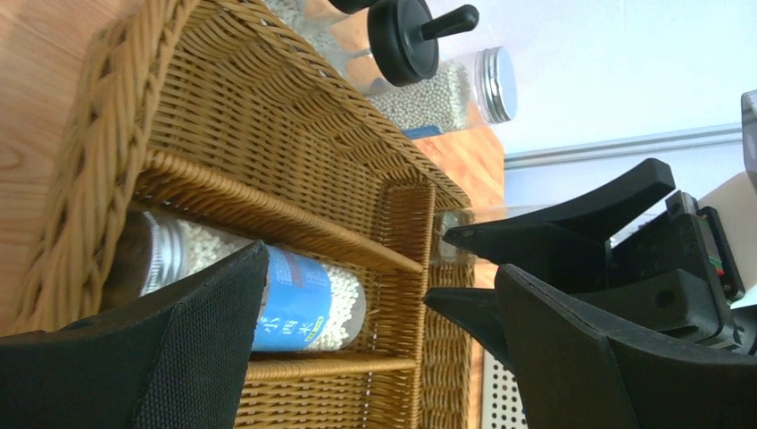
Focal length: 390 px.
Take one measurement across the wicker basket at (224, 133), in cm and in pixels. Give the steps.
Real size ~ 27.3 cm
Edges: (59, 159), (428, 263)
Size in the image = sqrt((428 - 59)**2 + (263 - 159)**2) = 383 px
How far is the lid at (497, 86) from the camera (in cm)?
28.6
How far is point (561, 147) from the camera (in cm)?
83.8
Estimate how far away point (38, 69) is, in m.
0.173
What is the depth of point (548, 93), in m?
0.647
